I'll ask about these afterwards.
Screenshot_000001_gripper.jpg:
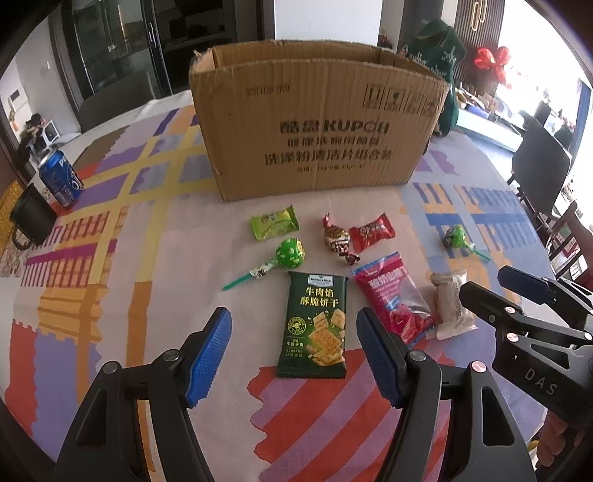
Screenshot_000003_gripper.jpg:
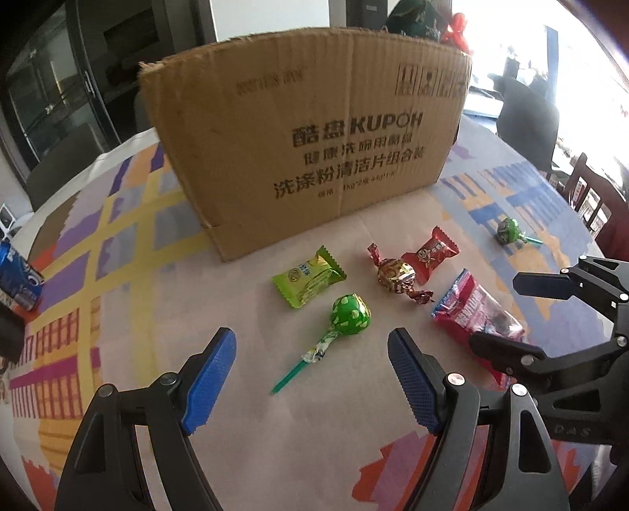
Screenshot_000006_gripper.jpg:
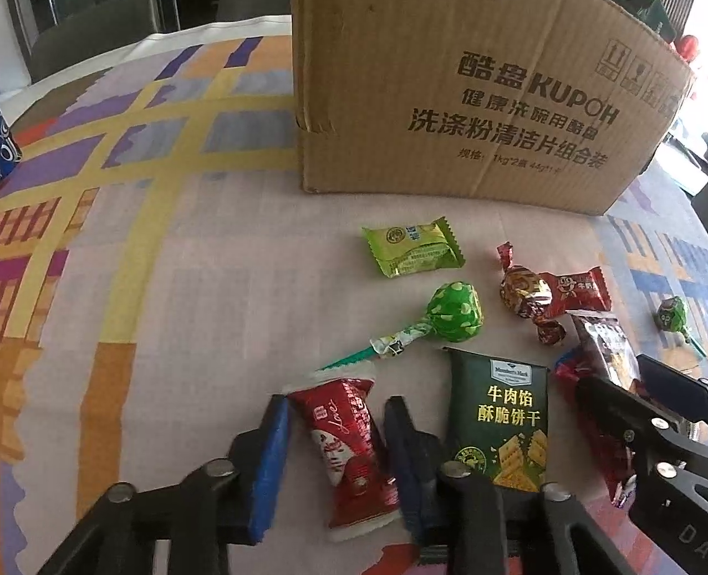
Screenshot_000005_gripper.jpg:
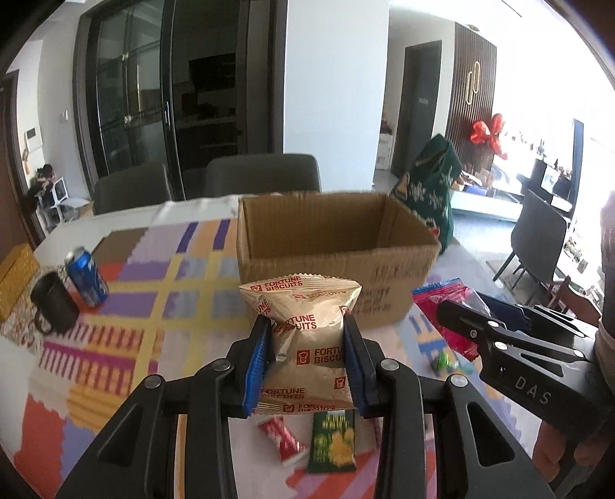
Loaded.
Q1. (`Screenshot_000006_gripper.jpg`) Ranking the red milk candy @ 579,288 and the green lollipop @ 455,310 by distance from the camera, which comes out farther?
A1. The red milk candy.

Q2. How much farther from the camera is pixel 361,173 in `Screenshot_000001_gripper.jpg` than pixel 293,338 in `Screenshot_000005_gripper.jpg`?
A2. 13.1 centimetres.

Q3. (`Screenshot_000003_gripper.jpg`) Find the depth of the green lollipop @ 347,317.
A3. 13.5 centimetres.

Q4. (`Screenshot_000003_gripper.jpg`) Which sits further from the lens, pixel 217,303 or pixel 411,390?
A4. Pixel 217,303.

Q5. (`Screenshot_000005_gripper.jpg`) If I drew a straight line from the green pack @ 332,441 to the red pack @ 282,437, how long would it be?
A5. 5.4 centimetres.

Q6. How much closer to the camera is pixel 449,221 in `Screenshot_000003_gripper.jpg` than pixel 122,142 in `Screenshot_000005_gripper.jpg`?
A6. 96.8 centimetres.

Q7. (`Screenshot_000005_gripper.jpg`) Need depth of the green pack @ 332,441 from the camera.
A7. 19.8 centimetres.

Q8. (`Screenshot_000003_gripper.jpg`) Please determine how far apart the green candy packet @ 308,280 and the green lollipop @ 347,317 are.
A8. 3.8 centimetres.

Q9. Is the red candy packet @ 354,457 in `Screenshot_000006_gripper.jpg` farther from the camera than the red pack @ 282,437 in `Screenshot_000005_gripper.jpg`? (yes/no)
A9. No.

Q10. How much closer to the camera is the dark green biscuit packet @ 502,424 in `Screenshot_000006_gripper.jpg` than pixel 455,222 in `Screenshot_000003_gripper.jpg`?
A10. 8.3 centimetres.

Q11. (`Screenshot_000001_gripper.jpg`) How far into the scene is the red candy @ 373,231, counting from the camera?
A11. 20.5 centimetres.

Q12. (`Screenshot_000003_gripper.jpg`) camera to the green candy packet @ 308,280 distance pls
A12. 15.9 centimetres.

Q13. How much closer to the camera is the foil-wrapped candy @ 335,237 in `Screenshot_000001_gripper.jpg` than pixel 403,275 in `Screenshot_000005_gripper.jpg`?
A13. 6.1 centimetres.

